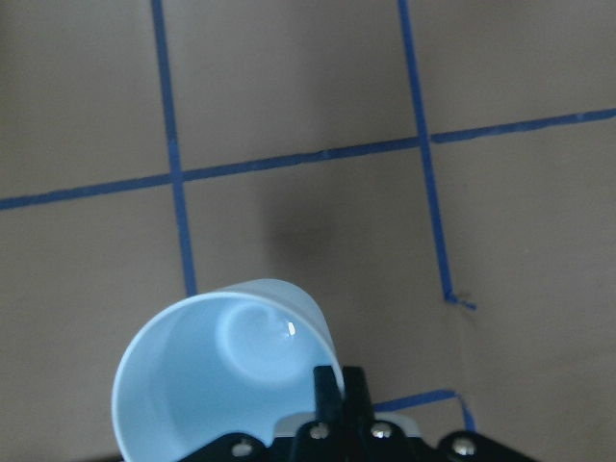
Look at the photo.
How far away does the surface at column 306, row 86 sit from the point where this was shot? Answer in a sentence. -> I'd estimate 43.3 cm.
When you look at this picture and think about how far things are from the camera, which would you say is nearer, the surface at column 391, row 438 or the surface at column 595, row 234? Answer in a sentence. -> Pretty sure it's the surface at column 391, row 438.
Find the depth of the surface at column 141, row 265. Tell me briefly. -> Roughly 40.8 cm from the viewpoint.
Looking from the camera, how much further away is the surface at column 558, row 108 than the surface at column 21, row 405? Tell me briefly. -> 6.6 cm behind.
